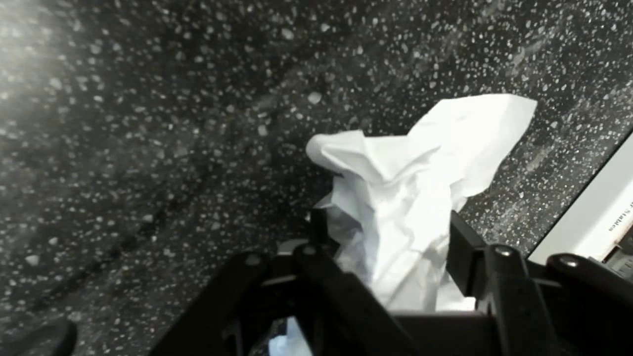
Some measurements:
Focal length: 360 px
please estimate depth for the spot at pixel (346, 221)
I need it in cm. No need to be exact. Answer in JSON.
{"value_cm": 15}
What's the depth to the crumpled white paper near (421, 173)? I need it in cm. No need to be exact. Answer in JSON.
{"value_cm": 14}
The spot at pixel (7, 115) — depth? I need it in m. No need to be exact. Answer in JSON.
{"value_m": 0.11}
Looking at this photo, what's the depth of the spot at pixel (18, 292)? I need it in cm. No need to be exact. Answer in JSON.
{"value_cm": 14}
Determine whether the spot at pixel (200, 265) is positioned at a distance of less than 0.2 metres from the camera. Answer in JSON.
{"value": true}
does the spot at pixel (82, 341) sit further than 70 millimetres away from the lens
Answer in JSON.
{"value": true}
